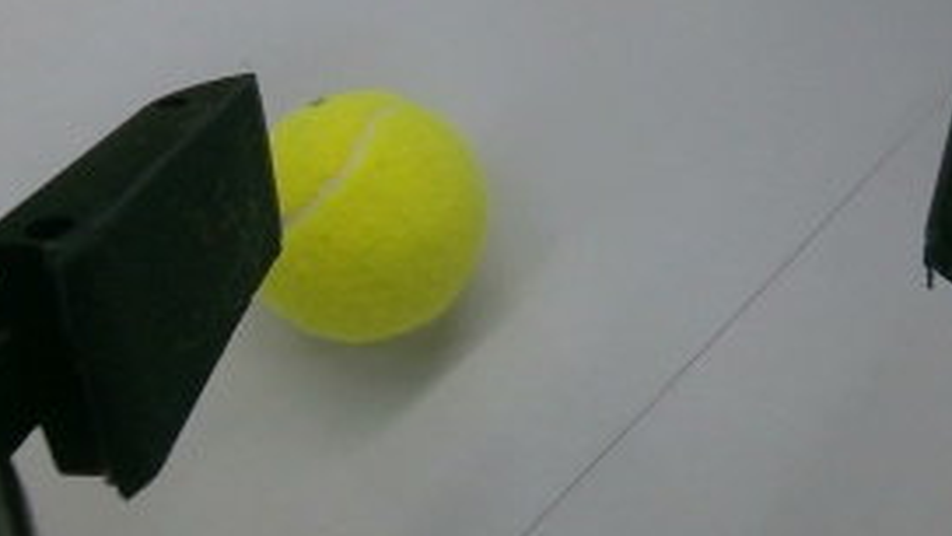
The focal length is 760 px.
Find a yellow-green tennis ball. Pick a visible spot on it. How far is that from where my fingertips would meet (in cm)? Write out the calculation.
Where the fingertips would meet: at (589, 145), depth ≈ 10.8 cm
Yellow-green tennis ball: at (383, 204), depth ≈ 17.9 cm
Ahead = object depth - fingertip depth = 17.9 - 10.8 = 7.1 cm
Right of the fingertips ≈ -4.5 cm
Down from the fingertips ≈ 1.1 cm
Distance = sqrt(ahead^2 + right^2 + down^2) = sqrt(7.1^2 + (-4.5)^2 + 1.1^2) = 8.5 cm
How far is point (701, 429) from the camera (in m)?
0.223
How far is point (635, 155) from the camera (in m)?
0.270
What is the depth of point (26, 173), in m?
0.228
